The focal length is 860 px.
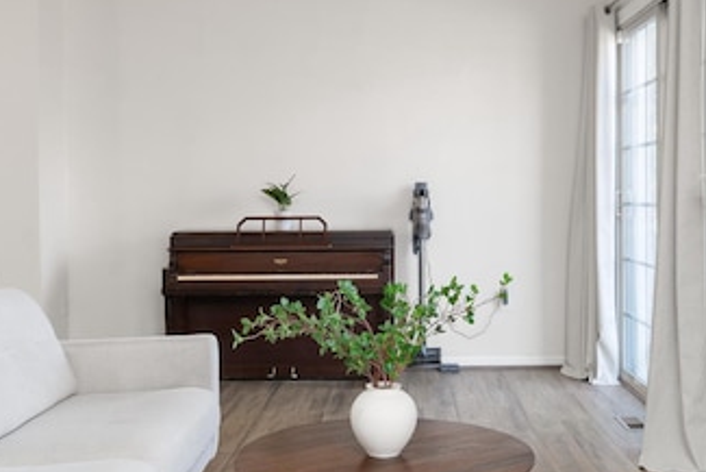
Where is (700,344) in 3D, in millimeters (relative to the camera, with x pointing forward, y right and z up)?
(3474, 1422, -444)

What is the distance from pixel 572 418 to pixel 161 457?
255 cm

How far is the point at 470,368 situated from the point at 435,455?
3.20m

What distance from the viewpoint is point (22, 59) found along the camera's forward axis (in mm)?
5491

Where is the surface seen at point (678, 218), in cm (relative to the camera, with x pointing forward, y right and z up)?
(352, 136, 7)

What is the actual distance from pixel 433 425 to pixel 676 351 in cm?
130

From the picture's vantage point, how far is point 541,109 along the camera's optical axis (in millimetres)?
5656

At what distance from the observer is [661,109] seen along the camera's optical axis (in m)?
3.85

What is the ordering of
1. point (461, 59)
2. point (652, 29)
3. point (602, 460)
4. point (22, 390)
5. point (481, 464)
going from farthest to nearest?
1. point (461, 59)
2. point (652, 29)
3. point (602, 460)
4. point (22, 390)
5. point (481, 464)

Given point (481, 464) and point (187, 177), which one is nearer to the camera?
point (481, 464)

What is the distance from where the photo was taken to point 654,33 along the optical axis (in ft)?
15.4

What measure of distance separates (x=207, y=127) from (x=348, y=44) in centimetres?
109

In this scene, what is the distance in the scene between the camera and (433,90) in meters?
5.70

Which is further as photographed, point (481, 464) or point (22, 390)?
point (22, 390)

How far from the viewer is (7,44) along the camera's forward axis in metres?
5.50

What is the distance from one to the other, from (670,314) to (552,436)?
885 mm

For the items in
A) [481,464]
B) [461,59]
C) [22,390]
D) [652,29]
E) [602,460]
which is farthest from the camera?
[461,59]

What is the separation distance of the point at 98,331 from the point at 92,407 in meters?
2.99

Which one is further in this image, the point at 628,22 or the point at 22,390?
the point at 628,22

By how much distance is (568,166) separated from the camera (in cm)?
567

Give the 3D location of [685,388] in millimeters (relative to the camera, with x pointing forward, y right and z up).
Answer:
(3486, 1361, -621)

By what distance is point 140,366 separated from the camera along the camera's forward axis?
335 centimetres

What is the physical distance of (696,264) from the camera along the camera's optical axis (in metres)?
3.48
